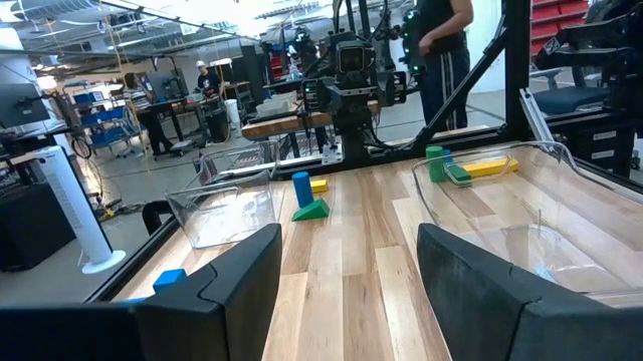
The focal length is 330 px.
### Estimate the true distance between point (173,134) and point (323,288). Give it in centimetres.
516.1

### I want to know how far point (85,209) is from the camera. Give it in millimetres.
2357

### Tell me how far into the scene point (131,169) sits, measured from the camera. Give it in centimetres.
459.7

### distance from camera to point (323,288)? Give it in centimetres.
38.1

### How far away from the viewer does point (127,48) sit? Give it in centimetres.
439.7

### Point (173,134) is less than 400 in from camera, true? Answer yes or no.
Yes.

